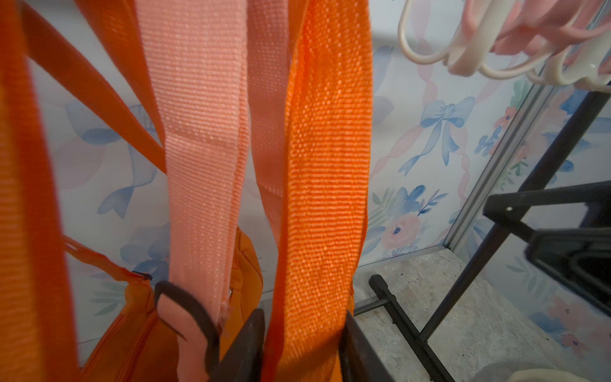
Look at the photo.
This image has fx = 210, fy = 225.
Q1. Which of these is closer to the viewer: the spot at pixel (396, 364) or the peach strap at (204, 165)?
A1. the peach strap at (204, 165)

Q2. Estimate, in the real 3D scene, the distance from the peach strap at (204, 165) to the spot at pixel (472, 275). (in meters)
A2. 0.417 m

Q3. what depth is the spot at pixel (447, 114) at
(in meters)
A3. 0.456 m

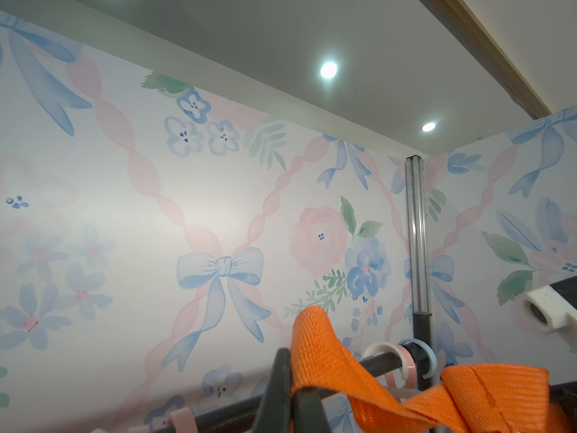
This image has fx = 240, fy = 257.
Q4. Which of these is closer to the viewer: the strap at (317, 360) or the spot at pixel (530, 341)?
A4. the strap at (317, 360)

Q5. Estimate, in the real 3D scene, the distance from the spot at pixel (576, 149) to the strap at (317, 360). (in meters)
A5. 0.637 m

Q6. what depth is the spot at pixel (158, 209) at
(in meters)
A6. 0.354 m

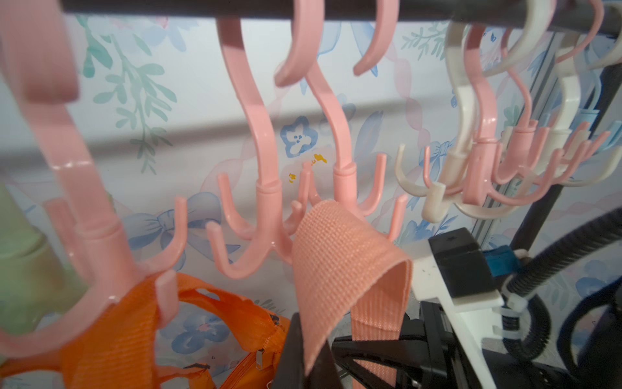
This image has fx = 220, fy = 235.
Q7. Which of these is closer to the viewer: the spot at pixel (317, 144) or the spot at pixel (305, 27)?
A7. the spot at pixel (305, 27)

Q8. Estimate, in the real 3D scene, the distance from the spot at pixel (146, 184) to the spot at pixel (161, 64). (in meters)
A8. 0.138 m

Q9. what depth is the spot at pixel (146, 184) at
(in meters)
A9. 0.286 m

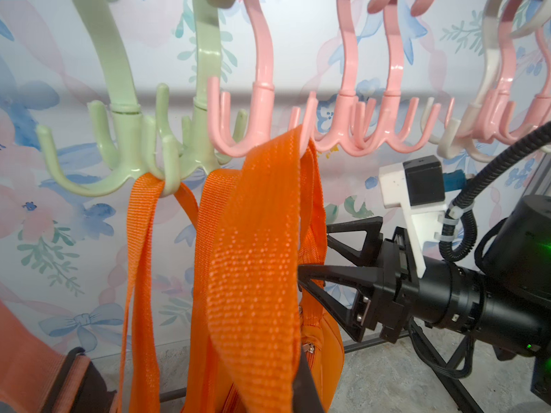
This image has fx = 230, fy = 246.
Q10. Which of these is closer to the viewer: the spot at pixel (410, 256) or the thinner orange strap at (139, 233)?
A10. the thinner orange strap at (139, 233)

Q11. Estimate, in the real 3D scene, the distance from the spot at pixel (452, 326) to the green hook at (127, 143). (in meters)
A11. 0.286 m

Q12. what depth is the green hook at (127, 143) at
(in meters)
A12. 0.141 m

